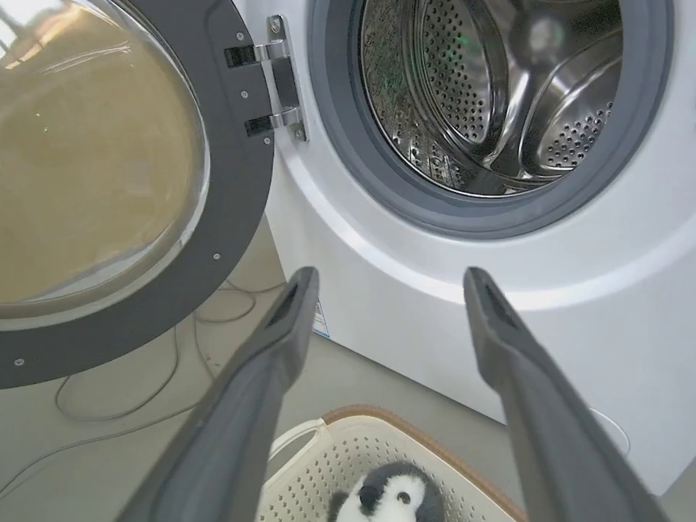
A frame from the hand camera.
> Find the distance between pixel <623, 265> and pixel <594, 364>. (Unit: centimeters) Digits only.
11.8
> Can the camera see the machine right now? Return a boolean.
True
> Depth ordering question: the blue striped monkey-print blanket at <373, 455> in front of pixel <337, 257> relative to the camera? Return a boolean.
Not in frame
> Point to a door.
<235, 179>
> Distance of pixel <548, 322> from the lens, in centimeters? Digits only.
36.5
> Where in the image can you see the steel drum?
<489, 89>
